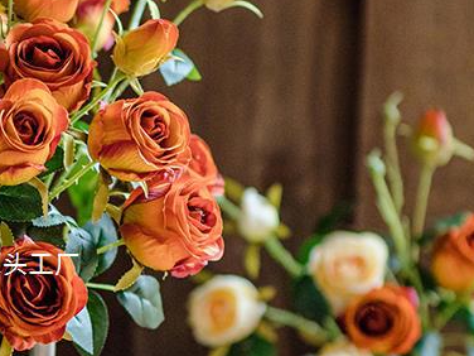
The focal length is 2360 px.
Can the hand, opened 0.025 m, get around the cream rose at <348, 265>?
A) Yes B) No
B) No
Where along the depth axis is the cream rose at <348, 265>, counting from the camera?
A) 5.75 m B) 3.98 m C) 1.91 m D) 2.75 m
C) 1.91 m
